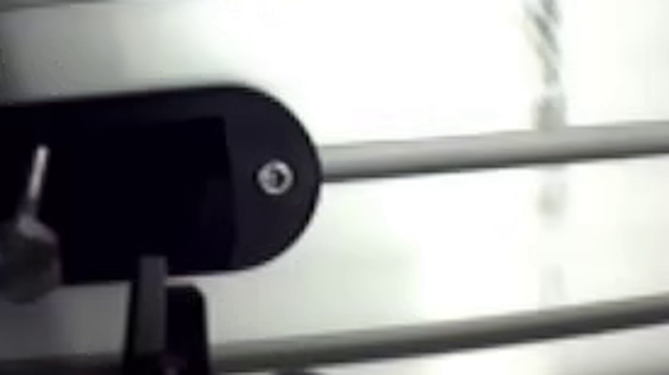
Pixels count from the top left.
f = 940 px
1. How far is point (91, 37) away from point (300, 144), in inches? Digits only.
2.2
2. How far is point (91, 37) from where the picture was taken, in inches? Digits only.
8.6
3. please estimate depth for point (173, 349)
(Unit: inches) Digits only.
5.7
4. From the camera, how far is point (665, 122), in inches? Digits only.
9.9
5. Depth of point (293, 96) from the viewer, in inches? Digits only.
9.0
